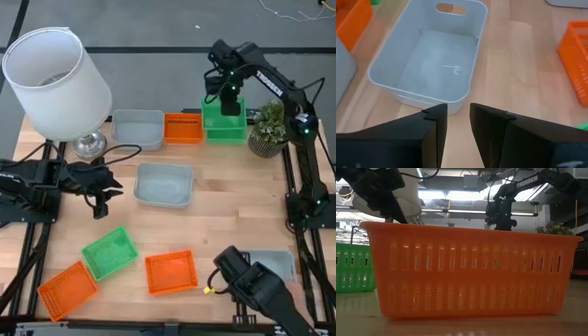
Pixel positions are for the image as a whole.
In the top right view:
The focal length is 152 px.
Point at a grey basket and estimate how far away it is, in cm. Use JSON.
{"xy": [430, 61], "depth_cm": 31.0}
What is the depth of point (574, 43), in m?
0.255
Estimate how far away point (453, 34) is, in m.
0.345
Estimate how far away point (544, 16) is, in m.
0.364
